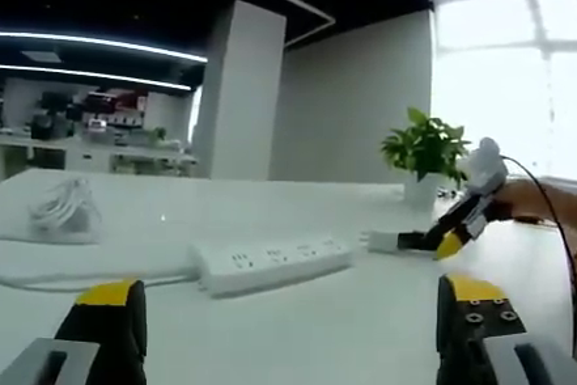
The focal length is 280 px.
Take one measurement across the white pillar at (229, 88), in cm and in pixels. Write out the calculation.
True span ≈ 86.6 cm
Endpoints: (203, 86), (277, 94)
Apparent span = sqrt((277 - 203)^2 + (94 - 86)^2) = 74 px
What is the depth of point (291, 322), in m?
0.217
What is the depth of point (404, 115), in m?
2.533
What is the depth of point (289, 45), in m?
3.975
